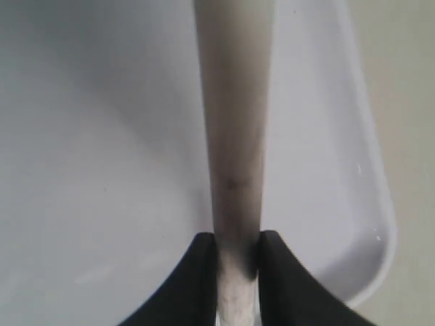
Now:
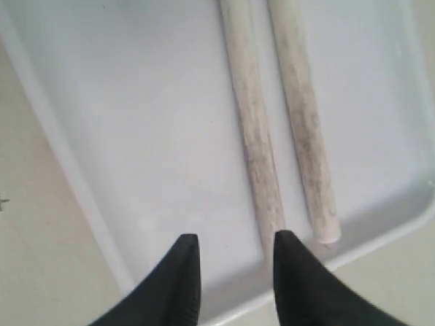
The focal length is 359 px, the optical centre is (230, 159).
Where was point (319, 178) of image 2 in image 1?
hidden
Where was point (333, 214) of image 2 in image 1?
hidden
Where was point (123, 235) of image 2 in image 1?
out of view
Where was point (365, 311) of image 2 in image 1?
on the gripper
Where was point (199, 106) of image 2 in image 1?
[84, 167]
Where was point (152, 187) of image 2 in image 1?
[20, 289]
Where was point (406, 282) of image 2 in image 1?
out of view
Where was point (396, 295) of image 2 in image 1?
out of view
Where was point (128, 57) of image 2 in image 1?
out of view
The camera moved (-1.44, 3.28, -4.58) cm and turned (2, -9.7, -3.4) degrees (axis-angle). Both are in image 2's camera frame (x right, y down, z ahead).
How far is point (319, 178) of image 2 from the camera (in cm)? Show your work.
Match in image 1: hidden, so can't triangulate
Depth ~ 19.7 cm
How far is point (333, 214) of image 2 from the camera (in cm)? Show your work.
Match in image 1: hidden, so can't triangulate
Depth ~ 20.2 cm
